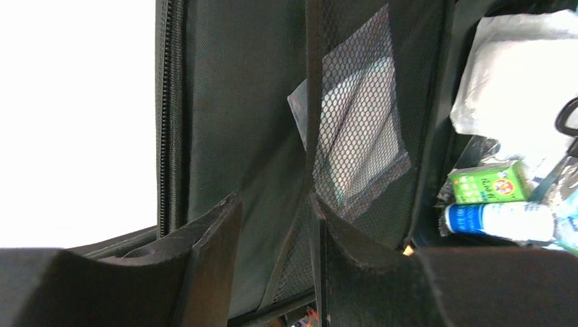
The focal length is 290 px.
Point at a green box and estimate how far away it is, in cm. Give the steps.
Location: (490, 183)
Edges: (486, 164), (491, 202)
Size in the image = √((491 - 486)² + (202 - 164)²) = 38 px
Physical size ≈ 3.6 cm
Depth = focal length · physical size / size in the image = 290 · 3.6 / 38 = 27.5 cm
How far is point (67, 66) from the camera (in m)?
0.189
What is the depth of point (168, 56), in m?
0.115
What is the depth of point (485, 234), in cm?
27.8
